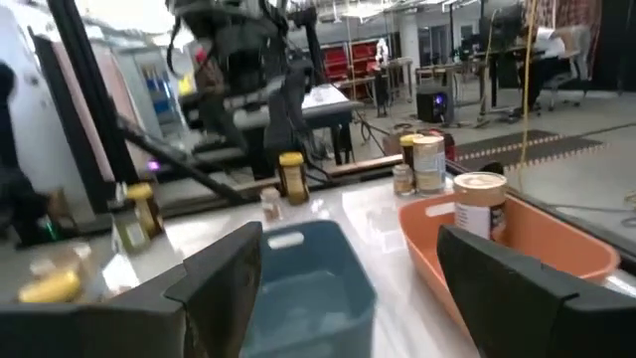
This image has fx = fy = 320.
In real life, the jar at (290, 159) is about 11.8 centimetres long.
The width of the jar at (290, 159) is 5.5 centimetres.
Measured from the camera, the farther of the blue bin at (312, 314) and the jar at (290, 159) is the jar.
